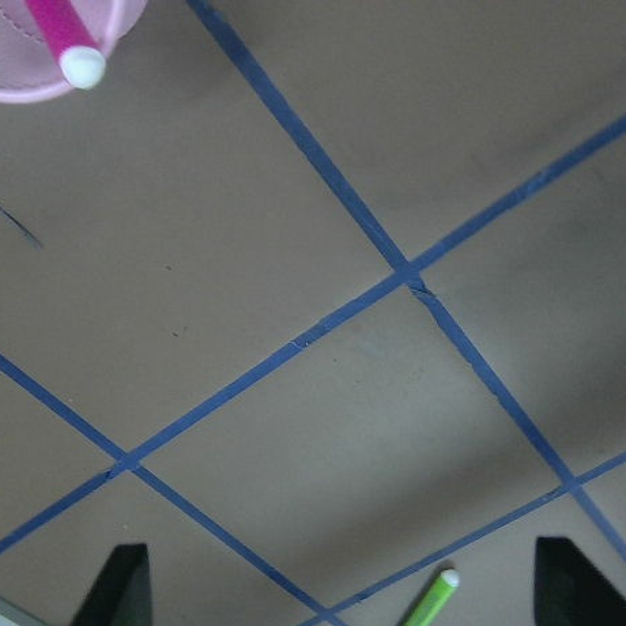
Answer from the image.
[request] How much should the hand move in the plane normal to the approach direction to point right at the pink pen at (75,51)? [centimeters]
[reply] left by 8.4 cm; up by 14.3 cm
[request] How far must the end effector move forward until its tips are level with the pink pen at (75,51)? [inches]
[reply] 2.7 in
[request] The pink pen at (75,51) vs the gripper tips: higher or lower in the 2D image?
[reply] higher
